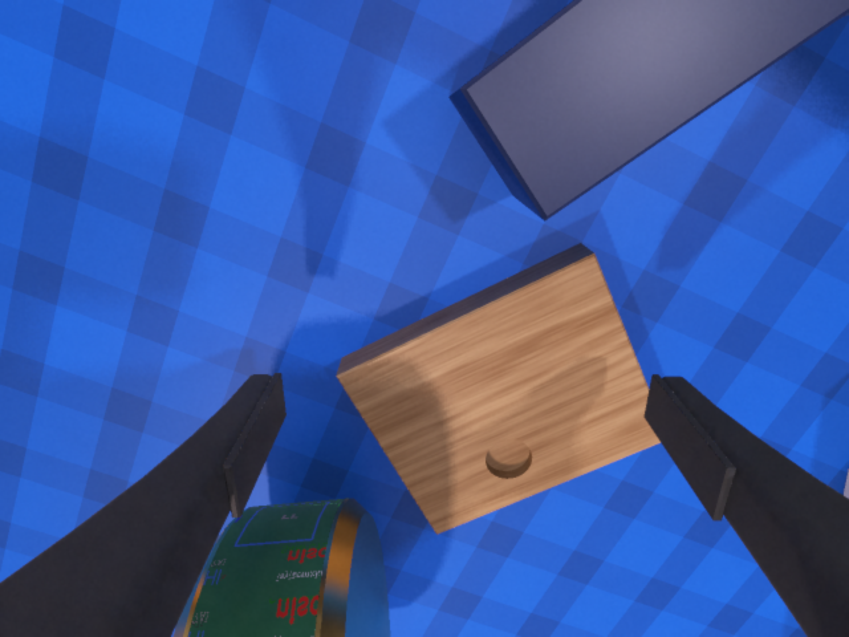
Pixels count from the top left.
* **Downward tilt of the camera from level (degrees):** 69°
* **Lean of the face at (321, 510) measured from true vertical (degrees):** 22°
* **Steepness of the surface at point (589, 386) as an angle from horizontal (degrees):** 0°
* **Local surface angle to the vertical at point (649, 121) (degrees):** 90°
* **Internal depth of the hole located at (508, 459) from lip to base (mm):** 4 millimetres
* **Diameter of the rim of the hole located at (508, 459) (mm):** 13 millimetres
